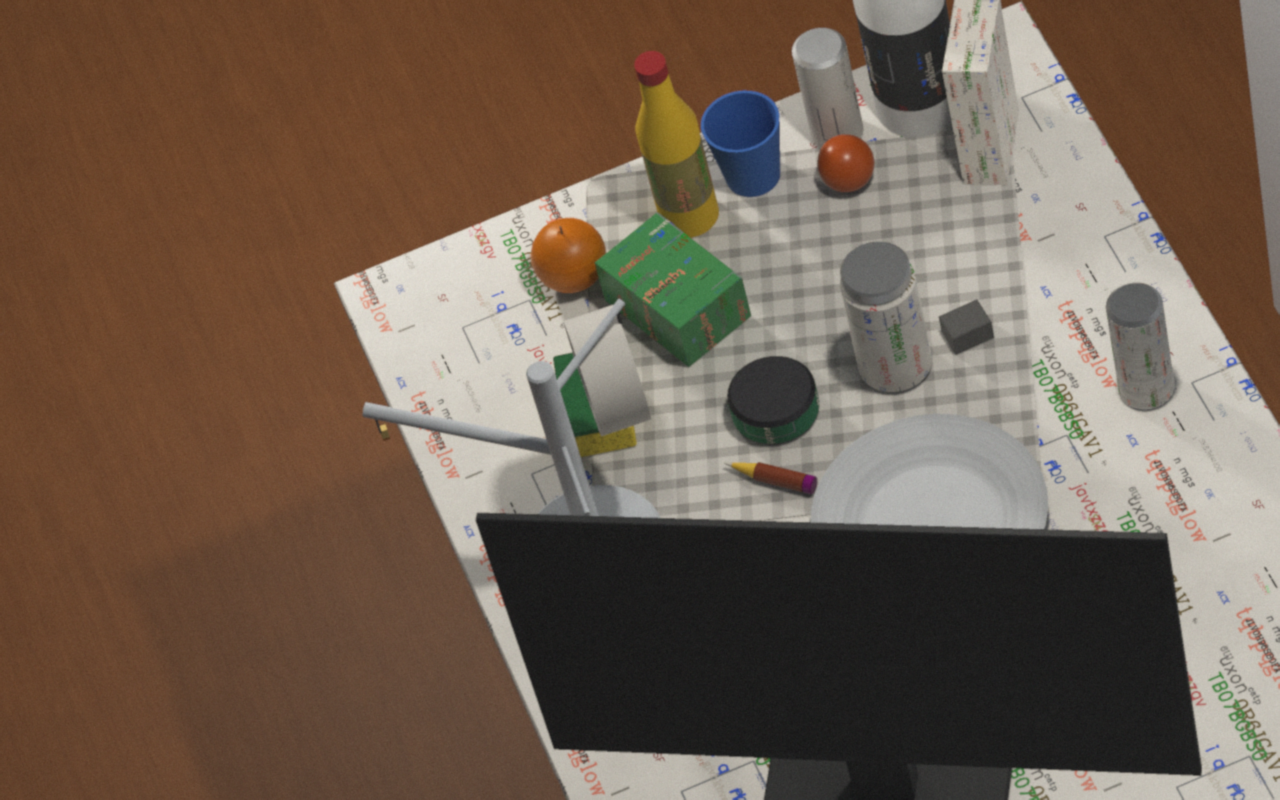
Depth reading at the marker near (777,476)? 15.1 ft
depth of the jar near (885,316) 14.9 ft
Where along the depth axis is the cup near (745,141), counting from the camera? 15.9 ft
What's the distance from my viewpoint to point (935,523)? 14.9 ft
